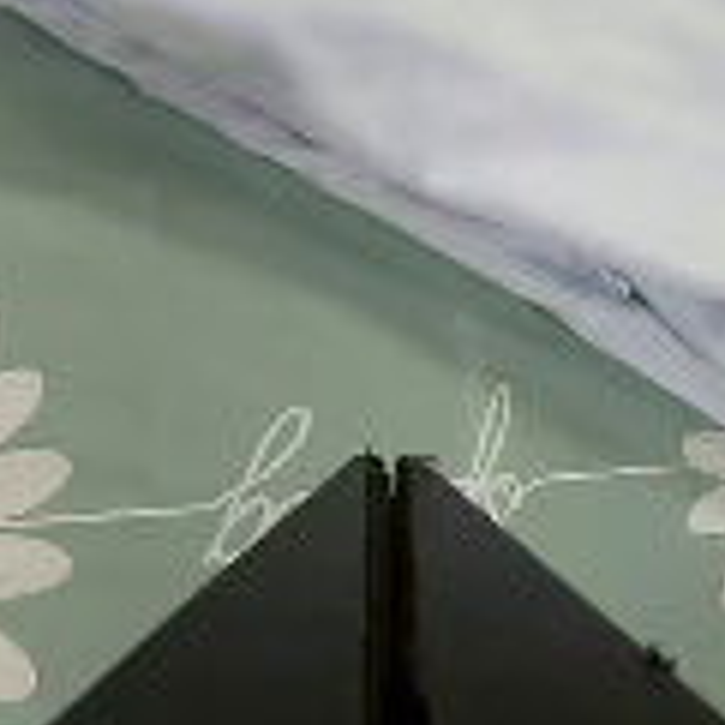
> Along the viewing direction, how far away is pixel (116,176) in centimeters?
about 32.6 cm
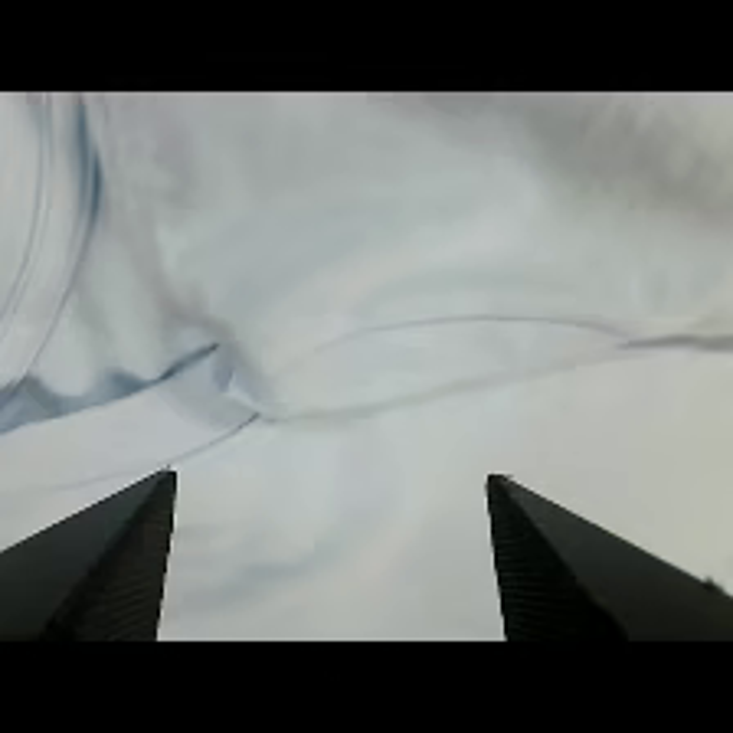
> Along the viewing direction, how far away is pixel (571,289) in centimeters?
about 25.7 cm
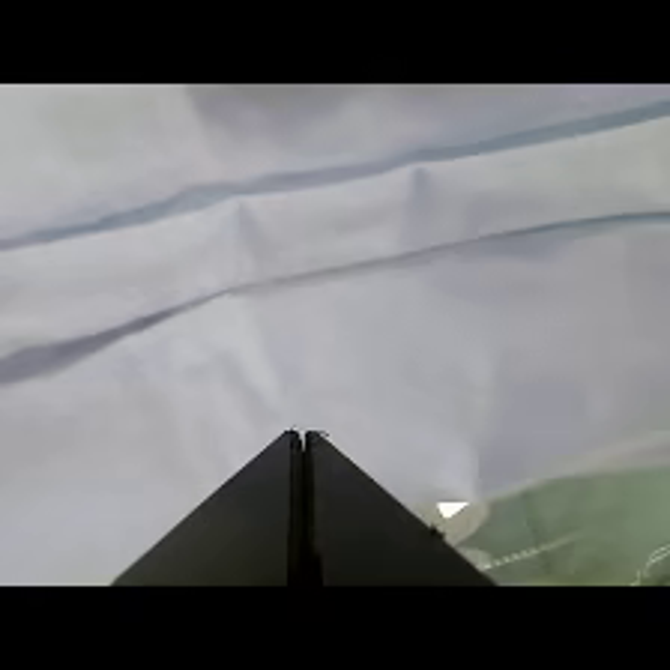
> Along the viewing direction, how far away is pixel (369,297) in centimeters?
about 31.1 cm
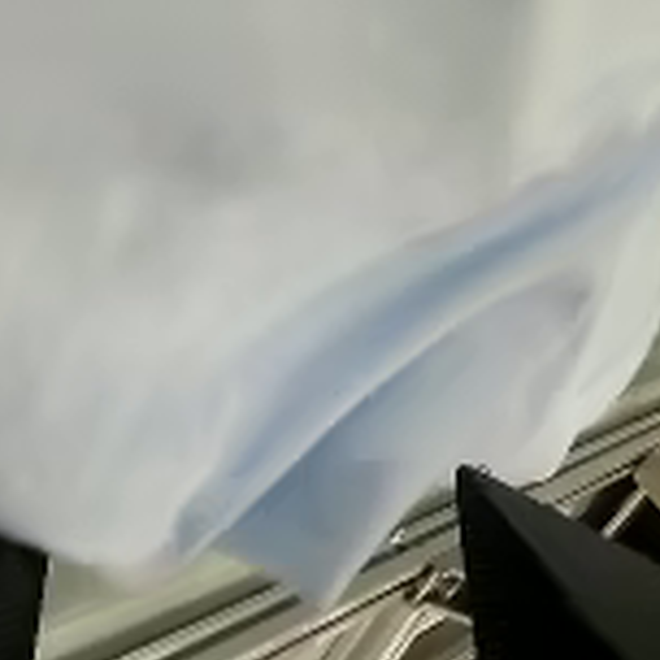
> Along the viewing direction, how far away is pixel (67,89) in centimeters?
about 12.9 cm
